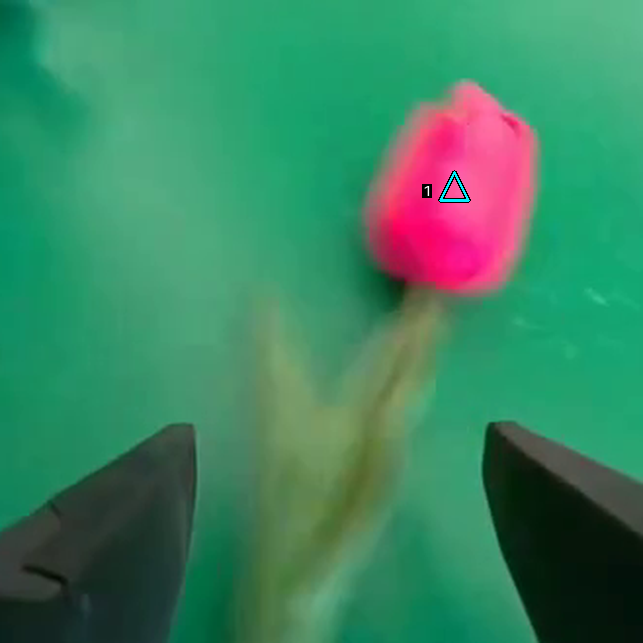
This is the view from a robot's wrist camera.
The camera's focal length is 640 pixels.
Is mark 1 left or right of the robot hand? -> right
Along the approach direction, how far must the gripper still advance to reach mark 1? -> 45 millimetres
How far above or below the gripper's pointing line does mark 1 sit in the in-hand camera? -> up by 40 millimetres
